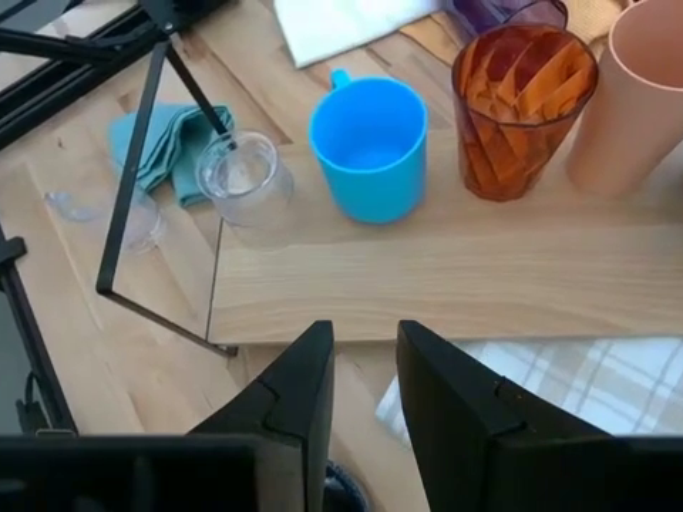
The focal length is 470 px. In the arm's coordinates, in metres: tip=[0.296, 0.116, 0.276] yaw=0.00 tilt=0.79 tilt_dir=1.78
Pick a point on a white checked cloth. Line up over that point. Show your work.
White checked cloth: at (659, 384)
Going straight down, the gripper lands at: (419, 424)
Error right in the picture ≈ 0.174 m
Error up in the picture ≈ 0.023 m
Picture right, in the arm's axes = (cos(yaw), sin(yaw)) = (cos(0.00), sin(0.00)) = (1.000, 0.000)
Picture up, in the arm's axes = (-sin(yaw), cos(yaw)) = (0.000, 1.000)
Move = error right × picture right + error up × picture up = 0.174 × (1.000, 0.000) + 0.023 × (0.000, 1.000) = (0.174, 0.023) m
Goal = tip + move = (0.296, 0.116) + (0.174, 0.023) = (0.470, 0.139) m
Distance to move = √(0.174² + 0.023²) = 0.176 m
Lined up already (within 0.02 m)? 0.176 ≥ 0.02, so no
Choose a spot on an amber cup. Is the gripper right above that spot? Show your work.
Amber cup: at (525, 68)
Going straight down, the gripper lands at: (419, 424)
Error right in the picture ≈ 0.099 m
Error up in the picture ≈ 0.237 m
Picture right, in the arm's axes = (cos(yaw), sin(yaw)) = (cos(0.00), sin(0.00)) = (1.000, 0.000)
Picture up, in the arm's axes = (-sin(yaw), cos(yaw)) = (0.000, 1.000)
Move = error right × picture right + error up × picture up = 0.099 × (1.000, 0.000) + 0.237 × (0.000, 1.000) = (0.099, 0.237) m
Goal = tip + move = (0.296, 0.116) + (0.099, 0.237) = (0.395, 0.353) m
Distance to move = √(0.099² + 0.237²) = 0.257 m
Lined up (within 0.02 m)? 0.257 ≥ 0.02, so no
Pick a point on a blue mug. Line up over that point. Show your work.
Blue mug: at (367, 123)
Going straight down, the gripper lands at: (419, 424)
Error right in the picture ≈ -0.022 m
Error up in the picture ≈ 0.231 m
Picture right, in the arm's axes = (cos(yaw), sin(yaw)) = (cos(0.00), sin(0.00)) = (1.000, 0.000)
Picture up, in the arm's axes = (-sin(yaw), cos(yaw)) = (0.000, 1.000)
Move = error right × picture right + error up × picture up = -0.022 × (1.000, 0.000) + 0.231 × (0.000, 1.000) = (-0.022, 0.231) m
Goal = tip + move = (0.296, 0.116) + (-0.022, 0.231) = (0.274, 0.347) m
Distance to move = √((-0.022)² + 0.231²) = 0.232 m
Lined up already (within 0.02 m)? 0.232 ≥ 0.02, so no
